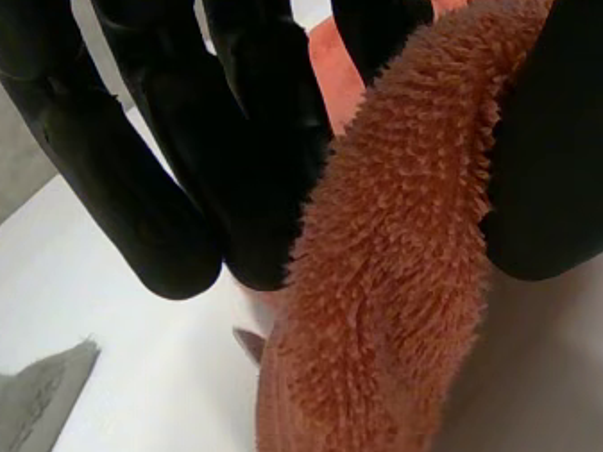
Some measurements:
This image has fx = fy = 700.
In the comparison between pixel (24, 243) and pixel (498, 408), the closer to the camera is pixel (498, 408).
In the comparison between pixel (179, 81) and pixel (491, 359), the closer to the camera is pixel (179, 81).
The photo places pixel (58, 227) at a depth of 51 centimetres.
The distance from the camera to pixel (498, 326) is 20 centimetres.
